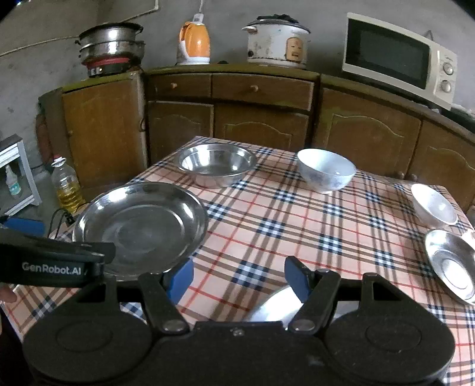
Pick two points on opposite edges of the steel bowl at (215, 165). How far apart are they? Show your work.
Physical size ≈ 15.2 cm
Edge pixels: (178, 167), (256, 163)
Apparent size = sqrt((256 - 178)^2 + (167 - 163)^2) = 78 px
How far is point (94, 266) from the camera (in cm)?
9.7
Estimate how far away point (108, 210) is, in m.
0.336
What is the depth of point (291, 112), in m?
0.703
